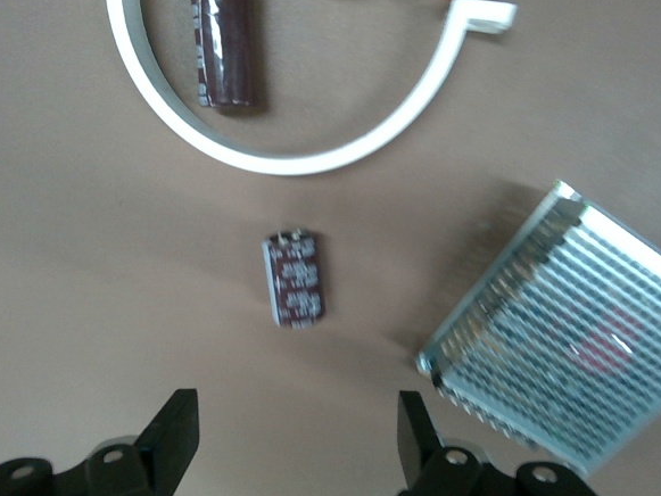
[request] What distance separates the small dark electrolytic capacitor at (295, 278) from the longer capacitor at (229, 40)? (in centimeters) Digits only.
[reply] 11.8
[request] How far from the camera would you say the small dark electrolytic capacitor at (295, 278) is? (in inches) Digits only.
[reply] 9.2
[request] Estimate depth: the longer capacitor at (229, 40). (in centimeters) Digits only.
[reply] 19.8
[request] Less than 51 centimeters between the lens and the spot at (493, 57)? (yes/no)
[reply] Yes
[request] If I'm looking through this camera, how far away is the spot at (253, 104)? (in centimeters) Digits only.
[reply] 21.0
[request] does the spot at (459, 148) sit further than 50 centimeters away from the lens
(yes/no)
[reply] No
